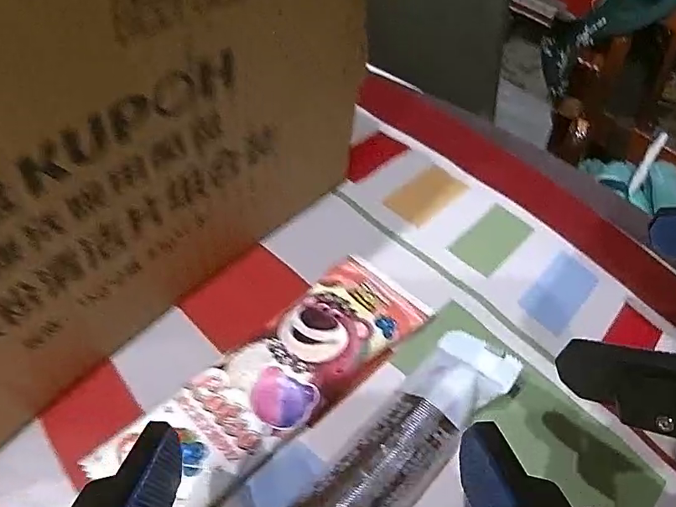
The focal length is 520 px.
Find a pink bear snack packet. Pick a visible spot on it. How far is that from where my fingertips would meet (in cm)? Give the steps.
Where the fingertips would meet: at (319, 432), depth ≈ 13.1 cm
Pink bear snack packet: at (231, 417), depth ≈ 15.5 cm
Ahead = object depth - fingertip depth = 15.5 - 13.1 = 2.4 cm
Right of the fingertips ≈ -2.7 cm
Down from the fingertips ≈ 0.2 cm
Total distance = √(ahead² + right² + down²) = √(2.4² + (-2.7)² + 0.2²) = 3.6 cm
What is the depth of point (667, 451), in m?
0.16
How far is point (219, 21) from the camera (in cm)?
11.7
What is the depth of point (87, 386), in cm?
16.9
